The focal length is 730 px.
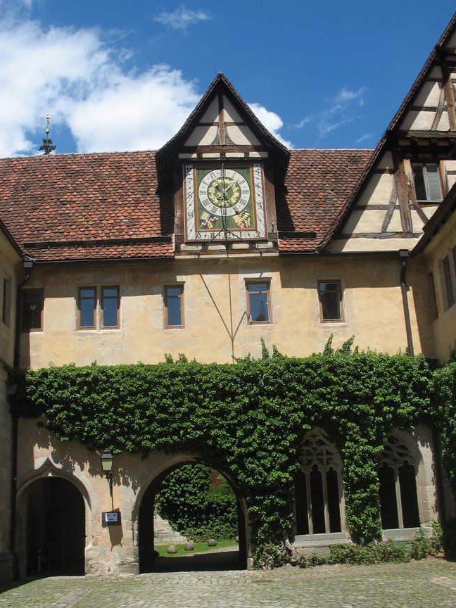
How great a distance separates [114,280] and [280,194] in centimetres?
589

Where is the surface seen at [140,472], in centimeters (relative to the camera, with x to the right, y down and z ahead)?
(-221, 424, 1848)

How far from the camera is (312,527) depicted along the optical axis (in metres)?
18.6

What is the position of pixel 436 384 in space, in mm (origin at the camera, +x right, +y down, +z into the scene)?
(5371, 2074, 18815)

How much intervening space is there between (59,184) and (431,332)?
12370 millimetres

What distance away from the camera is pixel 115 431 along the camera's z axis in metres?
18.4

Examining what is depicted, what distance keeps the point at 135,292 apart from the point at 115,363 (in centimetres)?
205

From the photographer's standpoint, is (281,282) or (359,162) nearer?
(281,282)

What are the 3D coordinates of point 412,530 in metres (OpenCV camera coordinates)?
(4.70, 5.78, 18.70)

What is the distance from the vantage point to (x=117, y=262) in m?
20.1

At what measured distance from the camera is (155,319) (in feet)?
65.5

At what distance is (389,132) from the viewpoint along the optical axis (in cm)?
2070

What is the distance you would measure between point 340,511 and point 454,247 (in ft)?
23.9

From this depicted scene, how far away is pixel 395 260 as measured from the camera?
20.6 meters

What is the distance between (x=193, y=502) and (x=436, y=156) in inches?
703

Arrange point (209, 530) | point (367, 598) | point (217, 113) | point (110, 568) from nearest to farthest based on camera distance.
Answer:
point (367, 598), point (110, 568), point (217, 113), point (209, 530)

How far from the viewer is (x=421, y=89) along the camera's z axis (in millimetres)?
20907

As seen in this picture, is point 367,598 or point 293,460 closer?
point 367,598

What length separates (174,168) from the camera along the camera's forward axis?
830 inches

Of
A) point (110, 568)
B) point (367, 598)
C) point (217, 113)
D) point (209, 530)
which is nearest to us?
point (367, 598)

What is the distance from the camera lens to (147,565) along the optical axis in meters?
20.4

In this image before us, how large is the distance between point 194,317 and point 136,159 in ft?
24.1

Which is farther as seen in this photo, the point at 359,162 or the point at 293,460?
the point at 359,162
